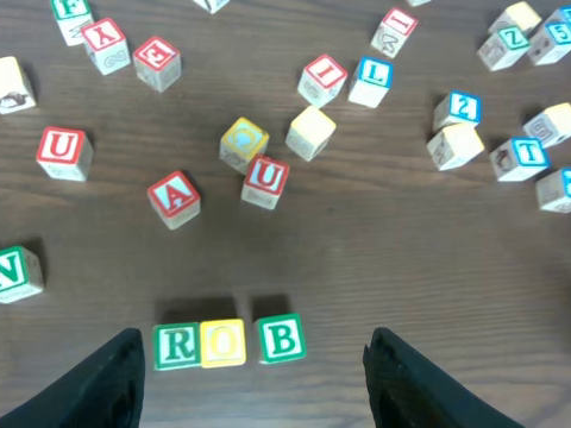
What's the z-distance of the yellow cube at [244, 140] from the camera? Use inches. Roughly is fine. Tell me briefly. From the lens, the yellow cube at [244, 140] is about 12 in away.
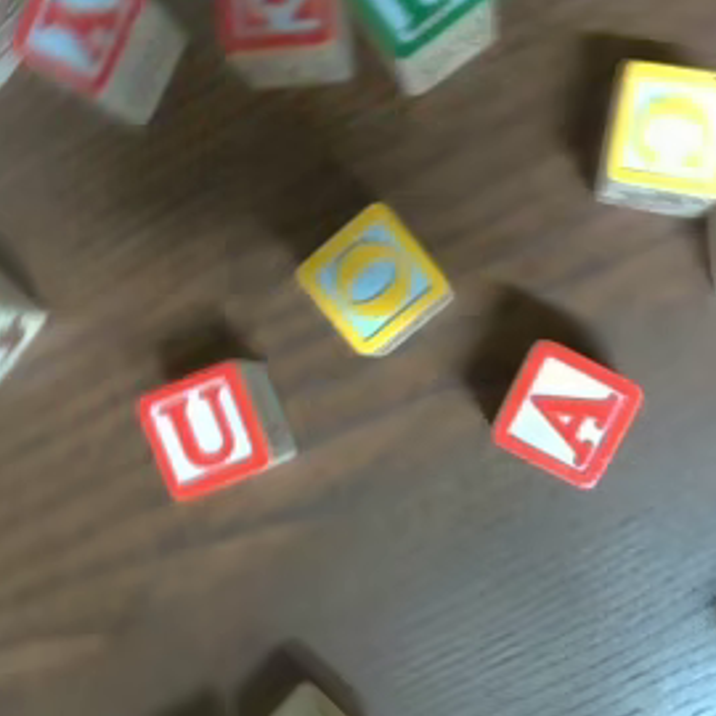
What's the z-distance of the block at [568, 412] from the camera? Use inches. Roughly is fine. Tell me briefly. From the lens, the block at [568, 412] is about 9 in away.
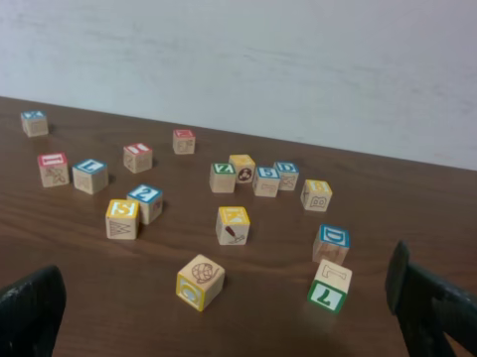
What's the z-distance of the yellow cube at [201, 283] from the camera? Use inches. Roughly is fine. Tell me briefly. From the lens, the yellow cube at [201, 283] is about 11 in away.
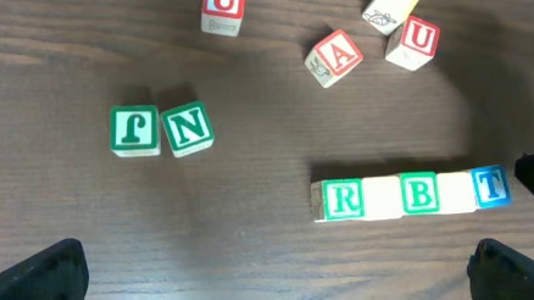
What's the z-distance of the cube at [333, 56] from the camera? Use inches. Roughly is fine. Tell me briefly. From the lens, the cube at [333, 56] is about 12 in away.
